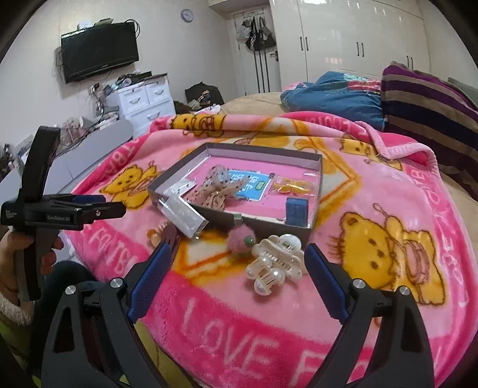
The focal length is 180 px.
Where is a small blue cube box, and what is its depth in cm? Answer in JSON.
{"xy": [295, 212], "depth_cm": 24.5}
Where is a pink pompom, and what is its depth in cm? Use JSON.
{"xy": [239, 237], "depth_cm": 22.8}
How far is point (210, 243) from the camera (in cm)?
26.4
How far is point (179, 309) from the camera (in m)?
0.189
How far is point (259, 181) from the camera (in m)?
0.366
